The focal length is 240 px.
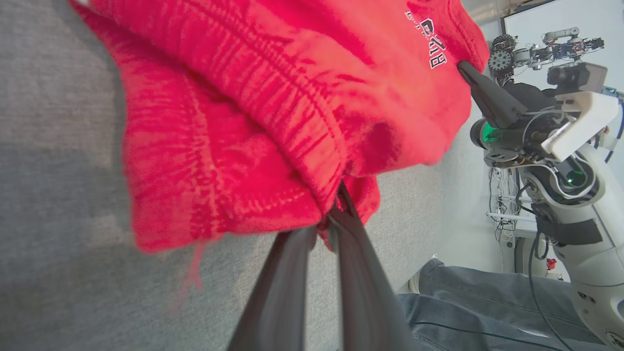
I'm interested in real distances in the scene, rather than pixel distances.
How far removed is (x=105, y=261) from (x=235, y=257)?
4.9 cm

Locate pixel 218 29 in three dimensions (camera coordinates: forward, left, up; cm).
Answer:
(7.8, 3.1, 4.7)

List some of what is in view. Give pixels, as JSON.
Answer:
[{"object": "bunched garment", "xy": [254, 121]}]

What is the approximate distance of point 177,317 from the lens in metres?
0.097

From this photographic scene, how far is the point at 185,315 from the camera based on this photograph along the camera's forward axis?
0.099 m

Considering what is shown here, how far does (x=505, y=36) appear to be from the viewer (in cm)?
216.1

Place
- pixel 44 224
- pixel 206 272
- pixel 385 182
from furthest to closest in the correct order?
pixel 385 182 > pixel 206 272 > pixel 44 224

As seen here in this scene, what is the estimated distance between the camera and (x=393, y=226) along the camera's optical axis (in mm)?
220

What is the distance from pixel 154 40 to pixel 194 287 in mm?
97

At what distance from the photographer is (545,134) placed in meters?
0.208

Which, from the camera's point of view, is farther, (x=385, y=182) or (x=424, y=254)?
(x=424, y=254)

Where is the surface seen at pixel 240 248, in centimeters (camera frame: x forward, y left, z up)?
(11.4, 3.3, -3.9)

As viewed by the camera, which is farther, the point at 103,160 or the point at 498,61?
the point at 498,61

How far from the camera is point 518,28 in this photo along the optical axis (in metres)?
2.571

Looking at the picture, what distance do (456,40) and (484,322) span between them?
690 mm

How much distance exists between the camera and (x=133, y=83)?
7.9 cm

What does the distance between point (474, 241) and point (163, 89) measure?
2.130 metres

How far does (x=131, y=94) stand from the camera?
0.259 ft
